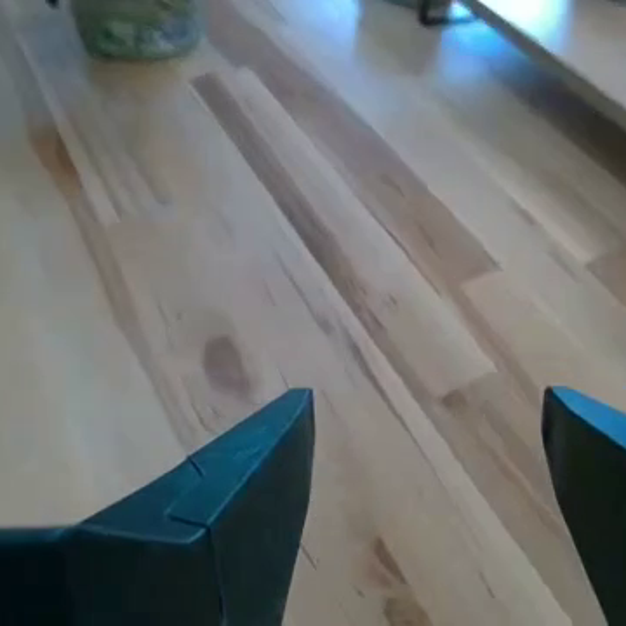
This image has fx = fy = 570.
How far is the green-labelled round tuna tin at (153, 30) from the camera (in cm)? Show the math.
Actual size ≈ 7.8 cm
Endpoints: (79, 30), (200, 30)
Apparent size = 200 − 79 = 121 px
Depth = focal length × actual size / apparent size = 570 × 7.8 / 121 = 36.7 cm
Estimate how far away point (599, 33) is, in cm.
39.6
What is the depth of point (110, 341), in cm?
24.6
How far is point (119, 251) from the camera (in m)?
0.28
